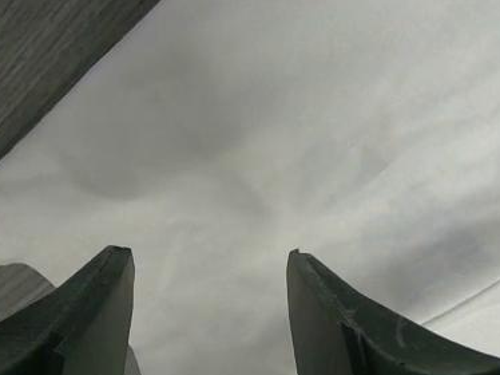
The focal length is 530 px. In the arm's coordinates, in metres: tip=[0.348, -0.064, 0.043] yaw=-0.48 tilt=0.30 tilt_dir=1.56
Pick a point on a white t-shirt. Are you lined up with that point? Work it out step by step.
White t-shirt: pixel (389, 85)
Spot straight below the gripper: (221, 197)
Error right in the picture ≈ 0.046 m
Error up in the picture ≈ 0.043 m
Picture right, in the arm's axes = (cos(yaw), sin(yaw)) = (cos(-0.48), sin(-0.48)) = (0.887, -0.462)
Picture up, in the arm's axes = (-sin(yaw), cos(yaw)) = (0.462, 0.887)
Move = error right × picture right + error up × picture up = 0.046 × (0.887, -0.462) + 0.043 × (0.462, 0.887) = (0.061, 0.017) m
Target = tip + move = (0.348, -0.064) + (0.061, 0.017) = (0.409, -0.047) m
Length of the move = √(0.061² + 0.017²) = 0.063 m
Lined up (within 0.02 m)? 0.063 ≥ 0.02, so no
